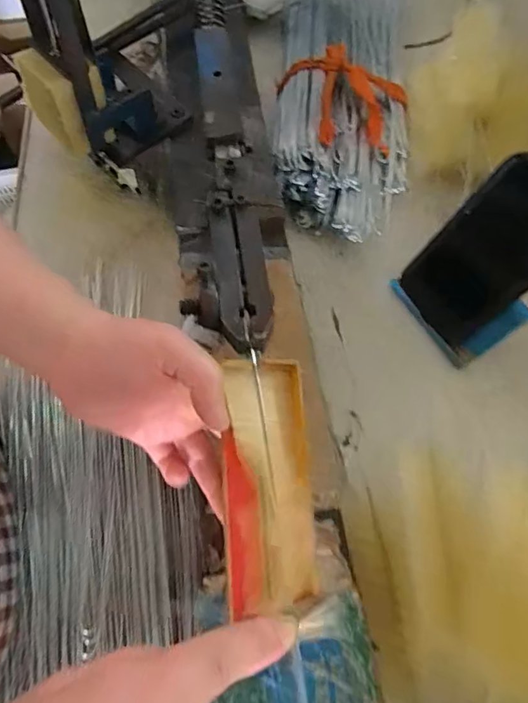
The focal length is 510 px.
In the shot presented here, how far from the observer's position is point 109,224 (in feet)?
1.74

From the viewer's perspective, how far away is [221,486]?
31.6 cm

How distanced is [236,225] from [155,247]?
20.5 centimetres

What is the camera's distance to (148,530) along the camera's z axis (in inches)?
16.14

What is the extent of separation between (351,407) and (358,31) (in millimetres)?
473

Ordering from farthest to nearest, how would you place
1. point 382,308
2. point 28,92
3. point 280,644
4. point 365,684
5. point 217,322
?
point 382,308
point 28,92
point 365,684
point 217,322
point 280,644

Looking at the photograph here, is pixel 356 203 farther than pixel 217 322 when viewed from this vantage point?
Yes

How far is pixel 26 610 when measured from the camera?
38.0 cm

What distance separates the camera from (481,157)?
52.0 centimetres

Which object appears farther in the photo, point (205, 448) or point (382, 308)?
point (382, 308)

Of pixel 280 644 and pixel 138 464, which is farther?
pixel 138 464

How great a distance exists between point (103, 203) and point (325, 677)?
0.46 meters

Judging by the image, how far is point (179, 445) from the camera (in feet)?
1.06

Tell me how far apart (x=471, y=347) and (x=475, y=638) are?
0.22 meters

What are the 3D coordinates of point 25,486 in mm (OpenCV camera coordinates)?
(-194, 105, 416)

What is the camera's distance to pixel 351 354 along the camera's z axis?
47.5cm

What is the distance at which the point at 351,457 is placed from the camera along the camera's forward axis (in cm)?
44.9

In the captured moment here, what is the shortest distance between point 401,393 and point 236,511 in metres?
0.22

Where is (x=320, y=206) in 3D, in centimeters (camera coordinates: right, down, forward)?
(5.5, -14.7, 49.5)

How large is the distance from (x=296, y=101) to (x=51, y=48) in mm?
282

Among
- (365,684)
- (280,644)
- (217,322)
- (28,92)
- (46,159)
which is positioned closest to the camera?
(280,644)

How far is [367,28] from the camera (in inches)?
24.22

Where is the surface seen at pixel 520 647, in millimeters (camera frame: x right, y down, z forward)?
(131, 149, 308)
